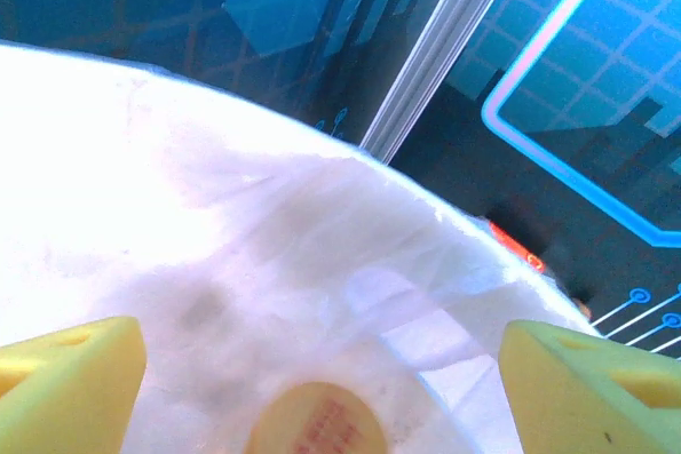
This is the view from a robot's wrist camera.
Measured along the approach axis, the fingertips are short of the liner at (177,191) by 46 millimeters.
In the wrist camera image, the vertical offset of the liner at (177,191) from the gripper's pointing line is 10 millimeters up.
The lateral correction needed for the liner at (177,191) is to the left.
